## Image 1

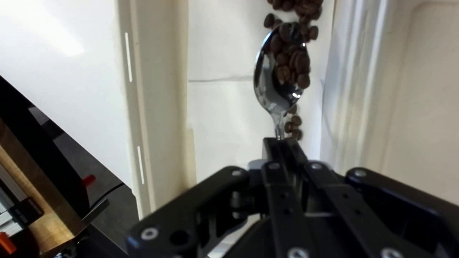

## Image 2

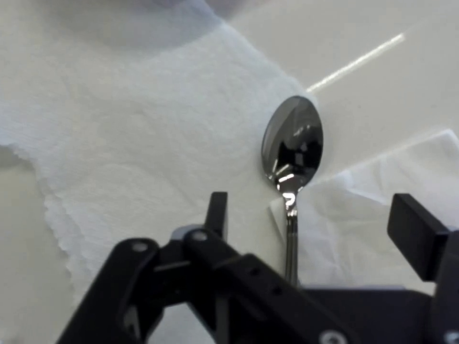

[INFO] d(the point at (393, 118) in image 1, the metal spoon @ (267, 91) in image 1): 11.8 cm
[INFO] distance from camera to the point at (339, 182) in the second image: 20.9 cm
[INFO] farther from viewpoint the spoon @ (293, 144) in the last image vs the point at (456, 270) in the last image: The spoon @ (293, 144) in the last image
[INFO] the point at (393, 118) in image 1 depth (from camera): 21.0 cm
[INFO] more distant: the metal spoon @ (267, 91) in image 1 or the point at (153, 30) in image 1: The point at (153, 30) in image 1
